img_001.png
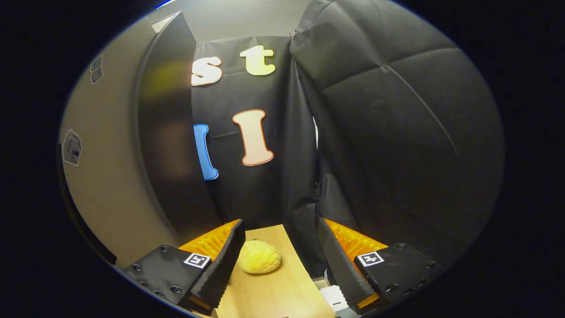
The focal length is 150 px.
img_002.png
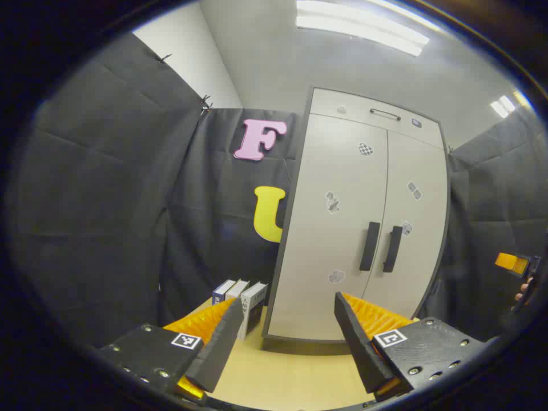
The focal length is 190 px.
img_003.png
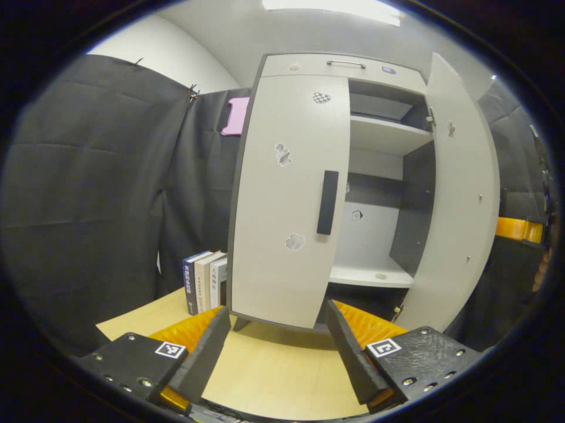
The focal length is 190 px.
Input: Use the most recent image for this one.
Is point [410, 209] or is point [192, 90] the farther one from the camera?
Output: Point [192, 90]
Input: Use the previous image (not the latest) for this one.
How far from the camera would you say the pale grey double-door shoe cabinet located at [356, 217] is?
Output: 18.5 inches
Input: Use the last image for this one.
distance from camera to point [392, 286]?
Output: 16.6 inches
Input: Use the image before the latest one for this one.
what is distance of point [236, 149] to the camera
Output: 43.7 inches
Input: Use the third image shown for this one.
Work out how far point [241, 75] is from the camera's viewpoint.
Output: 70.5 inches
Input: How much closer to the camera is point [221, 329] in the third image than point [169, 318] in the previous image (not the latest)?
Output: 28.5 inches
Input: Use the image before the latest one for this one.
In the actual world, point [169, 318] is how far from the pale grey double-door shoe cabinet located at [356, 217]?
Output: 50.9 inches
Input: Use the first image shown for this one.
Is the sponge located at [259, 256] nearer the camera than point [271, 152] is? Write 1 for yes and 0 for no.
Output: 1
